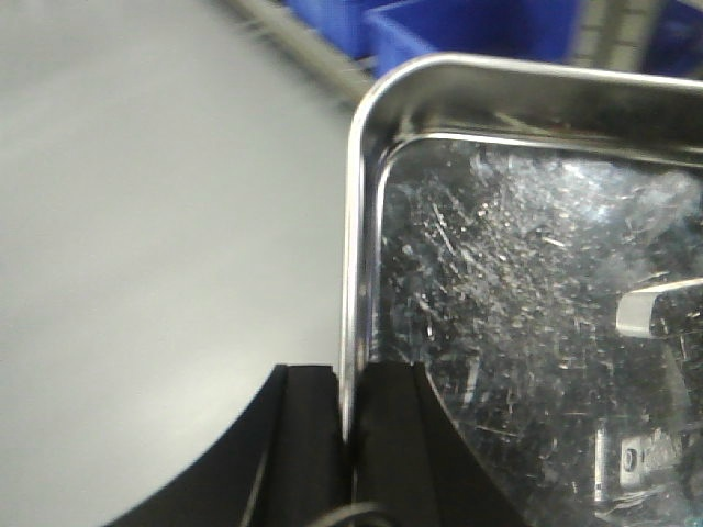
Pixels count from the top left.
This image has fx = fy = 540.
**Could you work out the distance between point column 442, row 450 and point column 209, row 458 in cm? Answer in JSON.**
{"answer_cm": 3.7}

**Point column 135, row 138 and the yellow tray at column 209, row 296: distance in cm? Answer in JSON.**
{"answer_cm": null}

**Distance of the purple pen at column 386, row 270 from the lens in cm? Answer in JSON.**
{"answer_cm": null}

